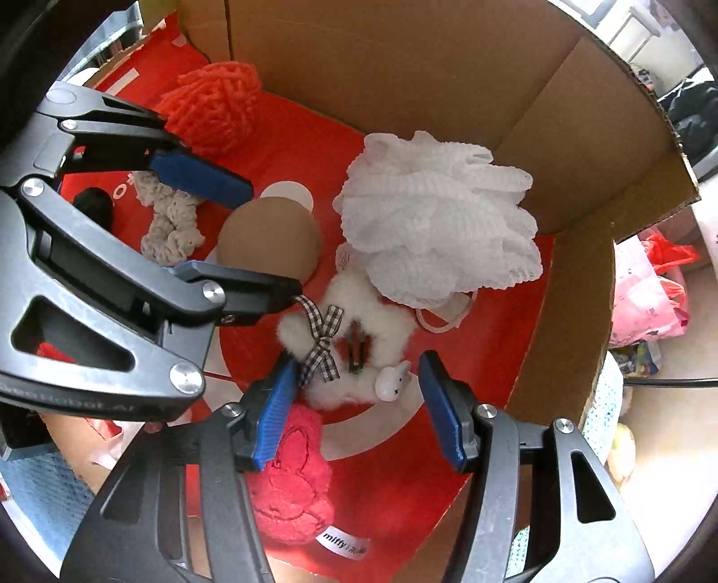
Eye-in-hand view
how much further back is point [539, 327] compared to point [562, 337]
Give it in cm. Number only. 2.5
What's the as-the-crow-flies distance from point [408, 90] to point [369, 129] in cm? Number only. 4.9
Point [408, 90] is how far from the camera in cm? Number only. 13.1
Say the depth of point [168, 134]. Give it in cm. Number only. 8.4
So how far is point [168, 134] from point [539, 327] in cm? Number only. 21.0
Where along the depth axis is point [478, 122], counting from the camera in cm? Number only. 12.5
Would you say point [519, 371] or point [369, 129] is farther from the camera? point [369, 129]
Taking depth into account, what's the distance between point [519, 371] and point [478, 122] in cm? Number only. 14.0
